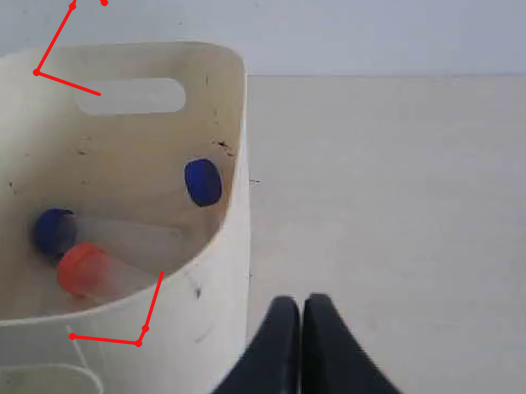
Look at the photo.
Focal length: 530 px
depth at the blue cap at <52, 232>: 39.0 cm
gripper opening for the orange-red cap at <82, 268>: 3.6 cm
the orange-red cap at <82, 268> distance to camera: 36.0 cm
